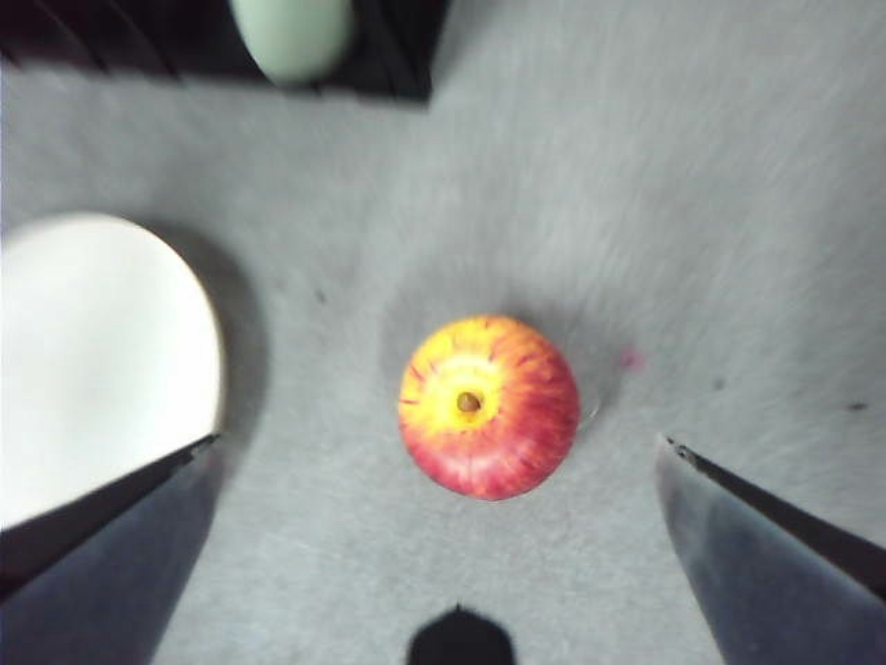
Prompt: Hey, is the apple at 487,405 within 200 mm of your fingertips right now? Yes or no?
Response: Yes

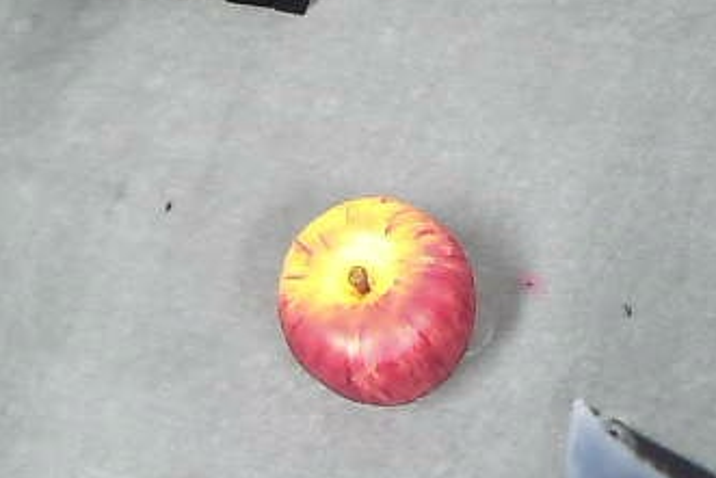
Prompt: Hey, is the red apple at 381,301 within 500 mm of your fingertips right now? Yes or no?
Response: Yes

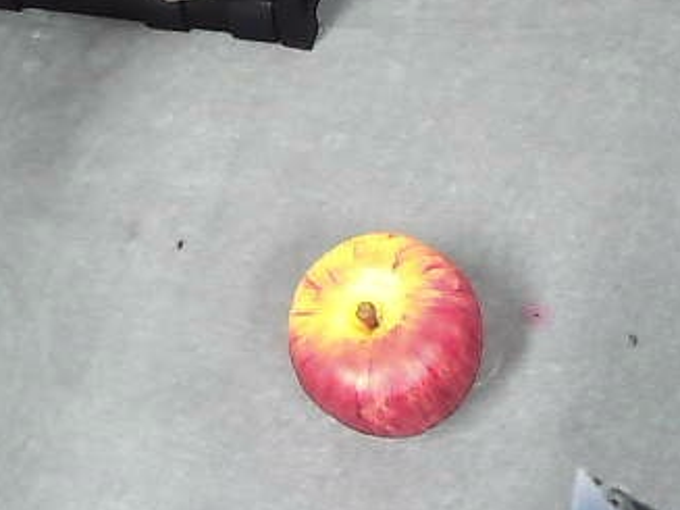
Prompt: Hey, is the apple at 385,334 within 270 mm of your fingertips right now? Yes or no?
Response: Yes

